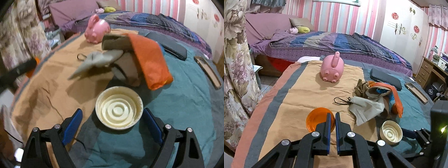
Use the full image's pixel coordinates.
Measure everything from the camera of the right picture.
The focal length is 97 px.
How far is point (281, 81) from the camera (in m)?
0.271
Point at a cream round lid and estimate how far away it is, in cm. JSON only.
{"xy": [390, 134], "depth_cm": 17.5}
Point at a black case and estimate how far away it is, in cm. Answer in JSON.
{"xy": [385, 80], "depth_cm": 34.4}
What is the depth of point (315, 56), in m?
0.881
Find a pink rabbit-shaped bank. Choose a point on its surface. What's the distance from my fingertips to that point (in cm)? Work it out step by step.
Where the fingertips would meet: at (332, 117), depth ≈ 13.1 cm
Pink rabbit-shaped bank: at (333, 69), depth ≈ 27.8 cm
Forward = object depth - fingertip depth = 27.8 - 13.1 = 14.7 cm
Right of the fingertips ≈ 0.1 cm
Down from the fingertips ≈ -10.1 cm
Straight-line distance = sqrt(forward^2 + right^2 + down^2) = sqrt(14.7^2 + 0.1^2 + (-10.1)^2) = 17.8 cm
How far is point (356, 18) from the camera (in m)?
2.024
